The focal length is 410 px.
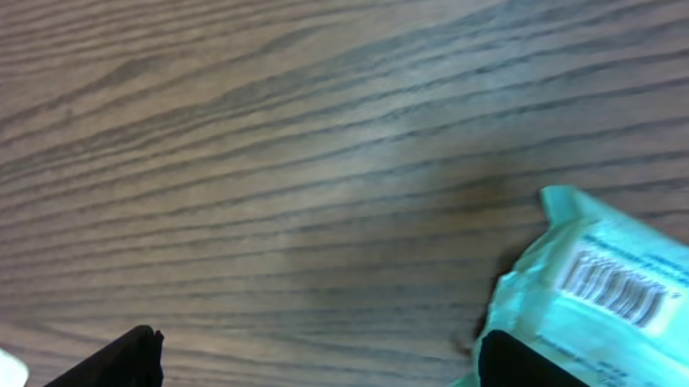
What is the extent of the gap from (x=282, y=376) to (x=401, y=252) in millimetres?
74

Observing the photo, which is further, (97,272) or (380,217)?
(97,272)

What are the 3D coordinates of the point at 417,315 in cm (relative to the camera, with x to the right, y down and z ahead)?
(2.7, 4.5, 15.2)

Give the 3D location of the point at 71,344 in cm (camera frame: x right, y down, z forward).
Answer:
(-13.5, 7.5, 19.5)

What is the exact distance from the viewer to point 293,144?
158 millimetres

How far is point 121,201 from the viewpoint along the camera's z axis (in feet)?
0.591

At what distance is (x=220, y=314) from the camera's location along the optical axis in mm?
173

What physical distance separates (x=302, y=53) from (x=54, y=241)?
15.1 centimetres

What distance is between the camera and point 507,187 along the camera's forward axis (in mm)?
141

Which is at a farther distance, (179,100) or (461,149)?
(179,100)

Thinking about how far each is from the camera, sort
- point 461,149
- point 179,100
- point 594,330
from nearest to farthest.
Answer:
point 594,330, point 461,149, point 179,100

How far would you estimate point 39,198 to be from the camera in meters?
0.192

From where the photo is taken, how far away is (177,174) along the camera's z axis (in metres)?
0.172

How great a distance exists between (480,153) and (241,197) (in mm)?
93

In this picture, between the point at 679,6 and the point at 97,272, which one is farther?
the point at 97,272

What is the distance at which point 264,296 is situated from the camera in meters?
0.167

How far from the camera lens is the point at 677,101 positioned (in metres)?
0.127

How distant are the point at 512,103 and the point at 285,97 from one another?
0.081 m

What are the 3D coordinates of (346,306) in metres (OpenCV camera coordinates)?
(0.001, 0.044, 0.159)

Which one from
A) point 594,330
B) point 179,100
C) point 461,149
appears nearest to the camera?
point 594,330

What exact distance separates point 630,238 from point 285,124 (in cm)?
12.0

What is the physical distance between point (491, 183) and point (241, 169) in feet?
0.311

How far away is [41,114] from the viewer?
187mm
